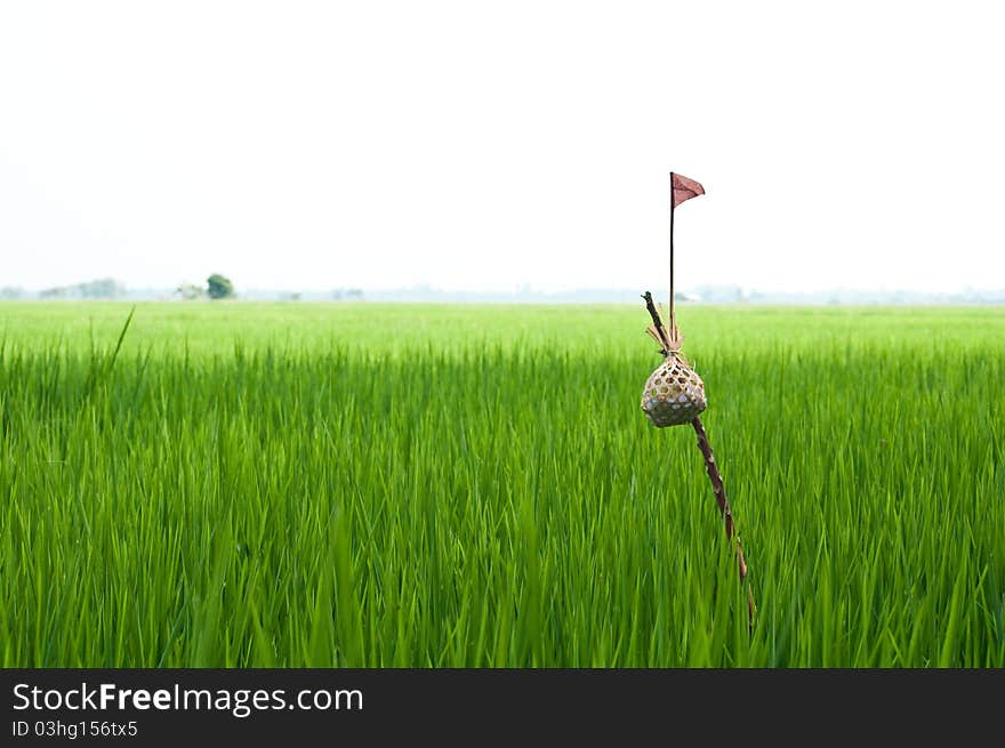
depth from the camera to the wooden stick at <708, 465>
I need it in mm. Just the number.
3030
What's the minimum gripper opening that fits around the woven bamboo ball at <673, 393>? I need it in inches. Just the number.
5.9
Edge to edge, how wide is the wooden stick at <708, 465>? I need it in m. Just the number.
0.025
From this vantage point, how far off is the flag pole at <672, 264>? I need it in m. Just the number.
2.850
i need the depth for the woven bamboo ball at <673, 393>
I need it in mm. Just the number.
2914
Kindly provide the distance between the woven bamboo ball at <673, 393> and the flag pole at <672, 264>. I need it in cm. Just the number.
30.0
